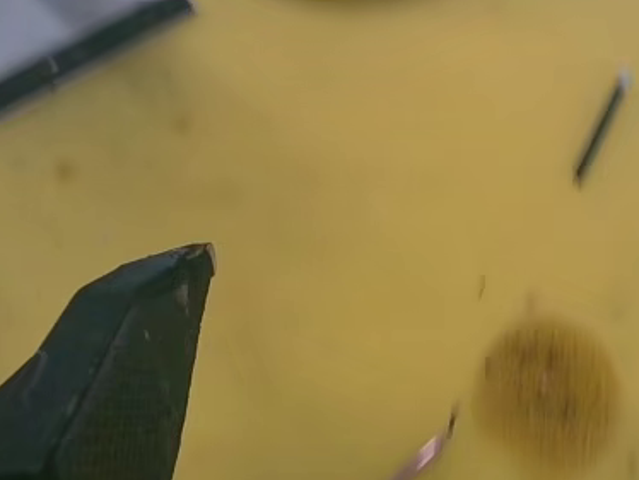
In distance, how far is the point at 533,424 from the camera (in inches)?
6.87

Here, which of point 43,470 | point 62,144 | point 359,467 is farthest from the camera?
point 62,144

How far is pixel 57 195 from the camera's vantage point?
0.203 metres

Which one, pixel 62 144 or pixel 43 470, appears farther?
pixel 62 144

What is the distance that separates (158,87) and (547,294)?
0.462 feet

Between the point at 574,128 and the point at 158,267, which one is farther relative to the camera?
the point at 574,128

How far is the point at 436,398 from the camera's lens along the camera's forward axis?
0.178m

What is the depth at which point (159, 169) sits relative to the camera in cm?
20.9

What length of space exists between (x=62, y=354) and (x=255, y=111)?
0.159 m

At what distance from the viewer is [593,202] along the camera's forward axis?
0.210 meters

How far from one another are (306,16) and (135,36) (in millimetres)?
60

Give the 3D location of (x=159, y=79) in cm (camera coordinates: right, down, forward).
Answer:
(-5.3, -5.4, 22.7)

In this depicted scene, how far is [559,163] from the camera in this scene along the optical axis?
0.712ft

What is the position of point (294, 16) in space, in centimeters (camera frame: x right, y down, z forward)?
(-0.9, -8.2, 24.3)

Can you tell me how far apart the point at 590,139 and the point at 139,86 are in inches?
6.03

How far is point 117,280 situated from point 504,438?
0.123 meters

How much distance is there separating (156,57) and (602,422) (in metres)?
0.180

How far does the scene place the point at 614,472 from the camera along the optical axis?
0.168 meters

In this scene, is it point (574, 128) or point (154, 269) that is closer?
point (154, 269)

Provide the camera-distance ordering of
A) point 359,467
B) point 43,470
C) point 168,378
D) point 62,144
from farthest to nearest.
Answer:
point 62,144
point 359,467
point 168,378
point 43,470

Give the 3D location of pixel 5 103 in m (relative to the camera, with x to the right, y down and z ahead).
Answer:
(-0.096, -0.043, 0.215)

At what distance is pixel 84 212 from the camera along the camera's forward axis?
20.0 centimetres

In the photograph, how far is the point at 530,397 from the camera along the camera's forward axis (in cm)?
17.8
